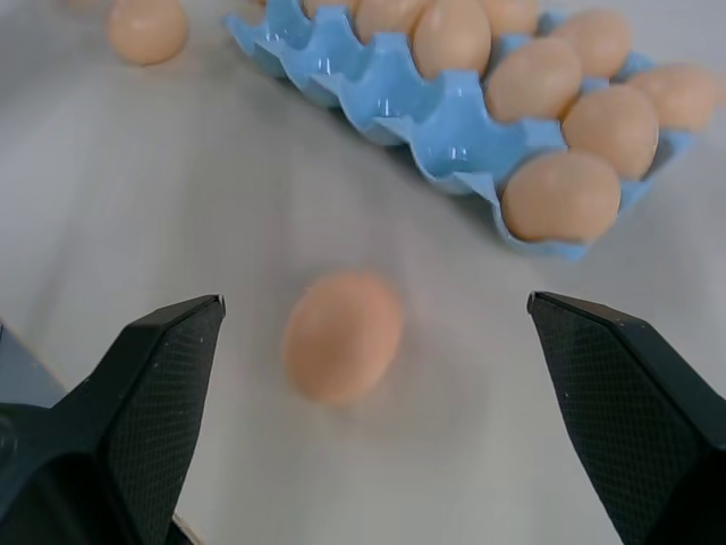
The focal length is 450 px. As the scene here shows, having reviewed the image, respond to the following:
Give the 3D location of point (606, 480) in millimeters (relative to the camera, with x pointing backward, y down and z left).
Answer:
(-73, 35, -41)

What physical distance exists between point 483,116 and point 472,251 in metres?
0.065

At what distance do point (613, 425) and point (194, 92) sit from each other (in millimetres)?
268

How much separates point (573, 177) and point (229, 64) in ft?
0.703

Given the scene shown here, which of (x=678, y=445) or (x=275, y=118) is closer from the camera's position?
(x=678, y=445)

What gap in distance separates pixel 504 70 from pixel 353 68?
80 millimetres

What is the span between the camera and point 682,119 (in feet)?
0.685

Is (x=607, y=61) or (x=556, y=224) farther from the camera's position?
(x=607, y=61)

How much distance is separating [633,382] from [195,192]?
0.663ft

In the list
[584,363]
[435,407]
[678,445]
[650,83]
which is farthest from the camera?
[650,83]

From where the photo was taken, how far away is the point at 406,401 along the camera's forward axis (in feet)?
0.528

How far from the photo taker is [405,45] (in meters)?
0.227

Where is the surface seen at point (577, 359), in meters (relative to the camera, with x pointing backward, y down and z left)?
(-0.083, 0.017, -0.041)

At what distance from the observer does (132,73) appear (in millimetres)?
273

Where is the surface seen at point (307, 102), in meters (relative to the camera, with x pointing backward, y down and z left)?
(-0.259, -0.097, 0.028)

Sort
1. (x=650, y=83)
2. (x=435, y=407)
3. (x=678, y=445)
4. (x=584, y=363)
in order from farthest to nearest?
1. (x=650, y=83)
2. (x=435, y=407)
3. (x=584, y=363)
4. (x=678, y=445)

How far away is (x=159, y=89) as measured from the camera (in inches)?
10.40

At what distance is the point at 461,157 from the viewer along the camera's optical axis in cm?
21.7

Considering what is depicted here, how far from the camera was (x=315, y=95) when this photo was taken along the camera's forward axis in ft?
0.766

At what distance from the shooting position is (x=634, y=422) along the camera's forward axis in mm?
66

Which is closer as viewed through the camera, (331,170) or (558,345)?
(558,345)

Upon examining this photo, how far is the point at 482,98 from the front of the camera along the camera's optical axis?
0.211 meters

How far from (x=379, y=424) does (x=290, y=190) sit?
12.0cm
